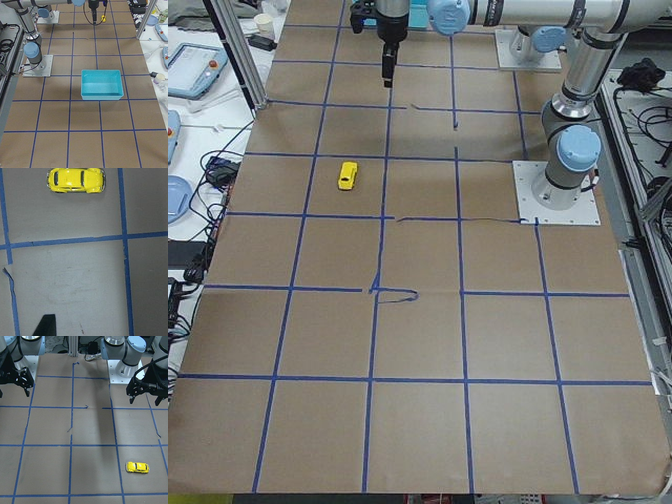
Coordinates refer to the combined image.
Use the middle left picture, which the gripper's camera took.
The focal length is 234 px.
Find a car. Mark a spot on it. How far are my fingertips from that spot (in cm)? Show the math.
Where the fingertips would meet: pixel (125, 320), depth ≈ 16.0 cm
Car: pixel (76, 180), depth ≈ 44.6 cm
Ahead = object depth − fingertip depth = 44.6 − 16.0 = 28.6 cm
Right of the fingertips ≈ -7.3 cm
Down from the fingertips ≈ -16.1 cm
Total distance = √(ahead² + right² + down²) = √(28.6² + (-7.3)² + (-16.1)²) = 33.6 cm
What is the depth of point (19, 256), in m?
0.486
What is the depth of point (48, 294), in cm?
49.2
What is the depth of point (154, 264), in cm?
48.4
